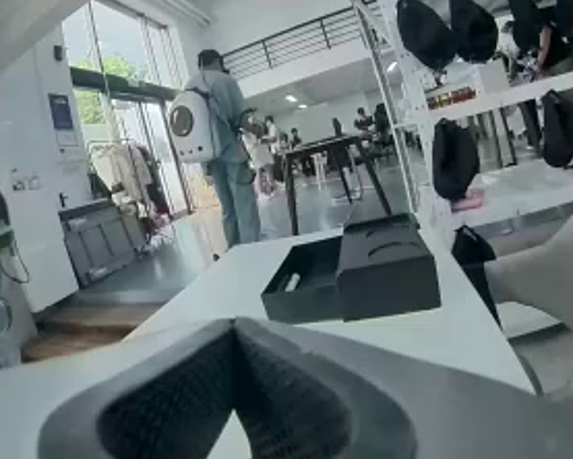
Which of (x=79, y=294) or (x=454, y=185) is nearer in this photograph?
(x=454, y=185)

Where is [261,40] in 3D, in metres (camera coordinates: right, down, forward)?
(-0.447, -4.127, 6.027)

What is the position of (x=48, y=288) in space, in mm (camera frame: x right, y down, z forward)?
(-2020, 595, 2259)

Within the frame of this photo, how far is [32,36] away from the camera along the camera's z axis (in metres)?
1.788

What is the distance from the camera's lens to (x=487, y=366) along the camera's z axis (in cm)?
30.6

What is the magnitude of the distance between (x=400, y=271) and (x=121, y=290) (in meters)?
2.540

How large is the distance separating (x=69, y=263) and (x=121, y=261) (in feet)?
2.068

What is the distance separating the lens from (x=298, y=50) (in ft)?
19.895

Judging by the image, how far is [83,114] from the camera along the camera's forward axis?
341.8 centimetres

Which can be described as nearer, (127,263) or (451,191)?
(451,191)

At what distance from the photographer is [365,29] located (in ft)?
4.500

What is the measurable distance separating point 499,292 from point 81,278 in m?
3.080

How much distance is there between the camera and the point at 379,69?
4.655 ft

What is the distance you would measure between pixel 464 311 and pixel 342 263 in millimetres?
191

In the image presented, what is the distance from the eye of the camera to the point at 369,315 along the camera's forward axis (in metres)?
0.460

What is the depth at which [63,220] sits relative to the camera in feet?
8.144

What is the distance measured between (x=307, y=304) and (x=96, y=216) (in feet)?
10.286

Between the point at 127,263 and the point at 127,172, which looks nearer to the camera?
the point at 127,263

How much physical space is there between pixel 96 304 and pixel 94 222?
0.955 meters

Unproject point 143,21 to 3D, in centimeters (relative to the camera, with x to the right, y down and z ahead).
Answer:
(-270.2, -400.0, 476.4)

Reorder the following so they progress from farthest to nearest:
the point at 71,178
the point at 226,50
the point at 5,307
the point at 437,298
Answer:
the point at 226,50 → the point at 71,178 → the point at 437,298 → the point at 5,307

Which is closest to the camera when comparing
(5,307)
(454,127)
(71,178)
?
(5,307)

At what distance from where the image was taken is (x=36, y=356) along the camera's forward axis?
1.792 m
